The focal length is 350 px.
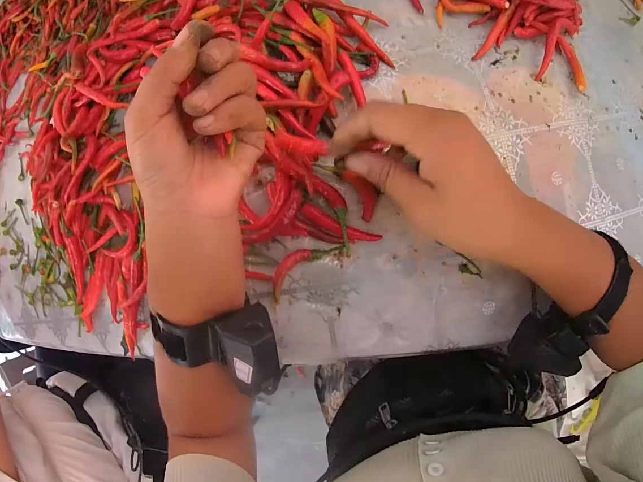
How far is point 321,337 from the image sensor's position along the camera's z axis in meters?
0.271

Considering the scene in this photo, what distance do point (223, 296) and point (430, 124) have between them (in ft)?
0.530

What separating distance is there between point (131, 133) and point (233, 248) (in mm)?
93

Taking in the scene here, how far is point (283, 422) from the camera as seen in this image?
1.065 meters

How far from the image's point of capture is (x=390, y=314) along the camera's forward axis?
26.3cm

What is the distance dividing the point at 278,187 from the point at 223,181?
0.077 metres

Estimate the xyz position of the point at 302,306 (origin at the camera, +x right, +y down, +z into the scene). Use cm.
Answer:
(-1.5, 5.2, 27.4)

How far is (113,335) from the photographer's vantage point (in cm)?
31.1

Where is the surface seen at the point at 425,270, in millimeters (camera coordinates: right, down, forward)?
(81, 22, 258)

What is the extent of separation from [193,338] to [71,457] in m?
0.448

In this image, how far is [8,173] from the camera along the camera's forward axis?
36.3 centimetres

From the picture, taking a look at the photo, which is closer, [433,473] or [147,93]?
[147,93]

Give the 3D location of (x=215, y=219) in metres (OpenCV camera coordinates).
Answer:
(-0.061, -0.013, 0.194)

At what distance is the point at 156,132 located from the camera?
156 millimetres

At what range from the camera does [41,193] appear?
1.000 feet

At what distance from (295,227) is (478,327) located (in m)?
0.167

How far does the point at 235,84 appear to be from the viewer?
0.549 feet

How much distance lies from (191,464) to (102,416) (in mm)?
419

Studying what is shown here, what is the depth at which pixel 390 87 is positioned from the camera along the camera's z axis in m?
0.262
